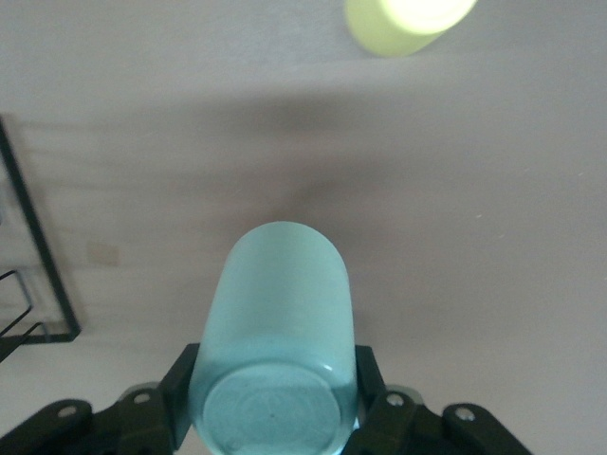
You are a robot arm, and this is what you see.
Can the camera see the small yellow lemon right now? no
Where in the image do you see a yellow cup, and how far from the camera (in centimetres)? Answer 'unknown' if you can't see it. (408,22), 20.5 cm
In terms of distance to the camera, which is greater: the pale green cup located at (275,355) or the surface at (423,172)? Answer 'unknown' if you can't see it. the surface at (423,172)
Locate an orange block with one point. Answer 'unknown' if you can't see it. unknown
